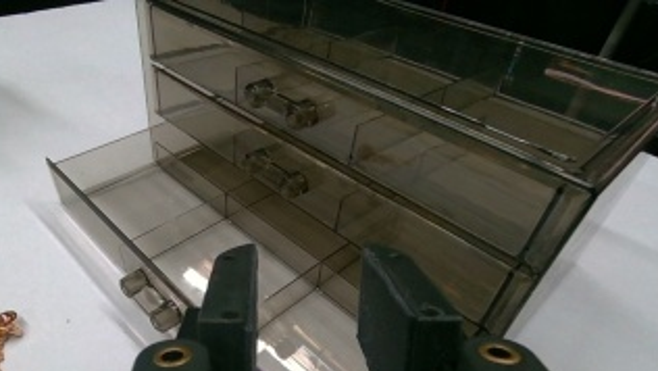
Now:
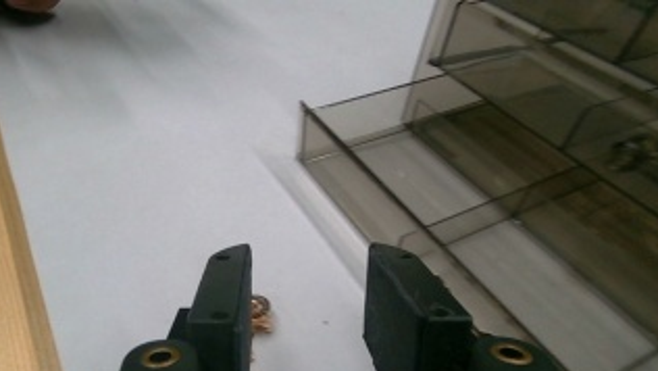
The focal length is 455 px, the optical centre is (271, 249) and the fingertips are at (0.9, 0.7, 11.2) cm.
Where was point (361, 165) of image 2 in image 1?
[93, 205]
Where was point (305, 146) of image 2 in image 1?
[62, 193]
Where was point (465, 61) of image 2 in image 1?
[175, 112]
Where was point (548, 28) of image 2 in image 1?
[208, 88]
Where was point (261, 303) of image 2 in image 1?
[9, 315]
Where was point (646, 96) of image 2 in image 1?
[264, 129]
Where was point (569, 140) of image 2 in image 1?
[234, 158]
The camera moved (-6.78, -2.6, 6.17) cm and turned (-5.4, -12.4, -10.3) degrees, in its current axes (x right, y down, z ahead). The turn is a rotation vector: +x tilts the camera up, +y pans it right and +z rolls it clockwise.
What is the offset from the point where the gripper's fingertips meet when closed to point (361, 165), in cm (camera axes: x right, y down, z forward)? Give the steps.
Same point in image 1: (93, 205)
Lens distortion: small
With the camera's turn undone = (93, 205) rotated by (5.4, 12.4, 10.3) degrees = (211, 143)
Shift in x = 211 - 361 = -150 px
Pixels from centre = 211 - 271 = -60 px
Depth = (focal length * move right - pixels from centre * move ahead) / shift = (455 * (-6.78) - (-60) * 6.17) / (-150) = (-3084.9 - (-370.2)) / (-150) = -2714.7 / (-150) = 18.1 cm
Right of the camera = (x - centre x) * depth / focal length = (361 - 271) * 18.1 / 455 = 3.6 cm
Down from the camera = (y - centre y) * depth / focal length = (165 - 249) * 18.1 / 455 = -3.3 cm
From the fingertips = (right, down, depth) - fingertips = (3.6, -3.3, 18.1) - (0.9, 0.7, 11.2) = (2.7, -4.0, 6.9) cm
Between the fingers? no
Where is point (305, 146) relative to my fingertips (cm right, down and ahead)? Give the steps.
Same point in image 1: (62, 193)
Lens distortion: small
With the camera's turn undone = (62, 193) rotated by (5.4, 12.4, 10.3) degrees = (185, 128)
Shift in x = 185 - 305 = -120 px
Pixels from centre = 185 - 271 = -86 px
Depth = (focal length * move right - pixels from centre * move ahead) / shift = (455 * (-6.78) - (-86) * 6.17) / (-120) = (-3084.9 - (-530.62)) / (-120) = -2554.28 / (-120) = 21.3 cm
Right of the camera = (x - centre x) * depth / focal length = (305 - 271) * 21.3 / 455 = 1.6 cm
Down from the camera = (y - centre y) * depth / focal length = (146 - 249) * 21.3 / 455 = -4.8 cm
From the fingertips = (right, down, depth) - fingertips = (1.6, -4.8, 21.3) - (0.9, 0.7, 11.2) = (0.7, -5.5, 10.1) cm
Between the fingers? no
